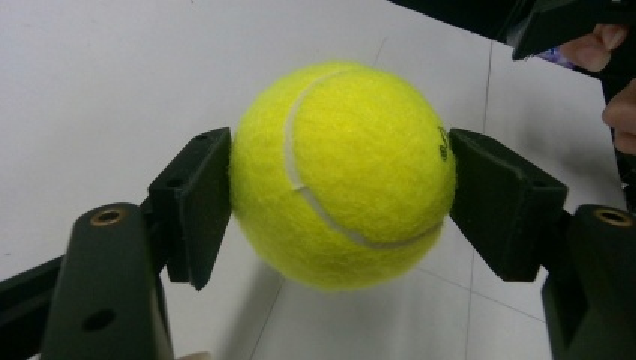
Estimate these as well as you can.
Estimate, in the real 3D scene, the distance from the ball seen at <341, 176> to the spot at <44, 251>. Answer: 5.8 inches
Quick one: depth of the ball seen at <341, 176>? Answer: 2.6 inches
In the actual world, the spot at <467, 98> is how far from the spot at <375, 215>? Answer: 9.3 inches
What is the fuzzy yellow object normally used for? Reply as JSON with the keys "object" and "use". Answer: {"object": "tennis ball", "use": "being hit back and forth with rackets in a game of tennis"}
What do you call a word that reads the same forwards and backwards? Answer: A palindrome
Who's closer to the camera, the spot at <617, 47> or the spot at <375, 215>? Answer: The spot at <375, 215>
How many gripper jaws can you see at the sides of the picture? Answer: You can see two gripper jaws, one on each side.
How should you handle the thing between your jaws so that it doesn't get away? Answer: Keep a steady, moderate squeeze on both sides, and lower it gently before letting go, since it can bounce and roll.
